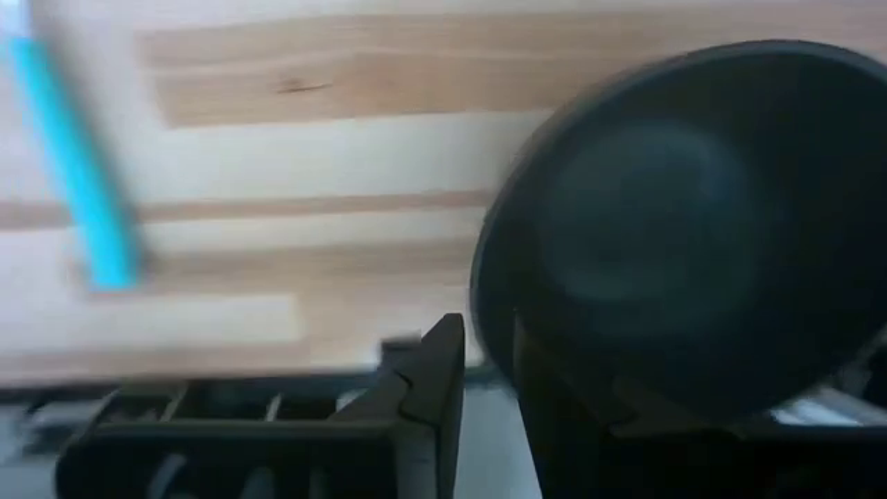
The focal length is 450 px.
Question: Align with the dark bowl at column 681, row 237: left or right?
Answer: Right

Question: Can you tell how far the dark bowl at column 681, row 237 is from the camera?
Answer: Approximately 0.209 metres

